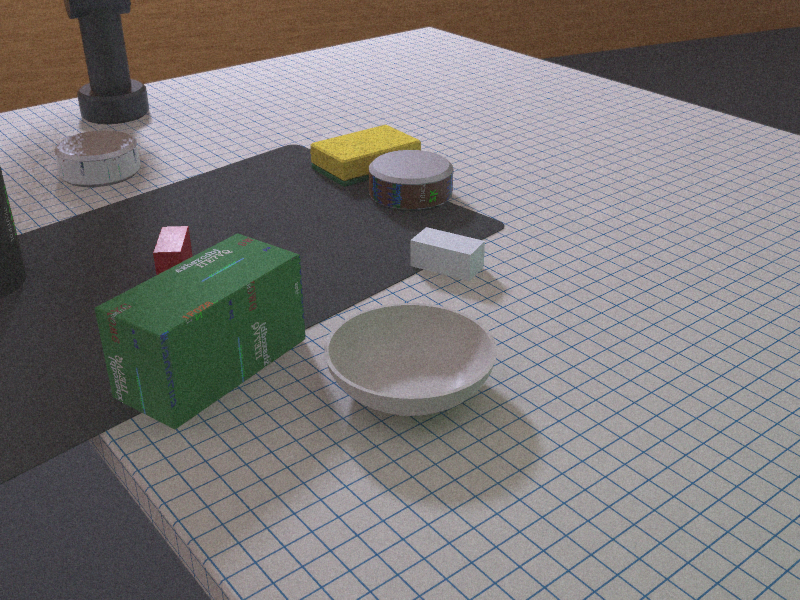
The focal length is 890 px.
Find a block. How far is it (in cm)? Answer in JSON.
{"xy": [447, 253], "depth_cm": 75.8}
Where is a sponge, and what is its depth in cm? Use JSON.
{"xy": [357, 153], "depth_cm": 93.6}
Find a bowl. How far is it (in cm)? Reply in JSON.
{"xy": [410, 357], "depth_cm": 65.5}
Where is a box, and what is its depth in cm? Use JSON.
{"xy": [202, 328], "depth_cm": 58.0}
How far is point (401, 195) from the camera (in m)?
0.868
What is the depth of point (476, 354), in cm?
63.3
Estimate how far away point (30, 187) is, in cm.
93.8
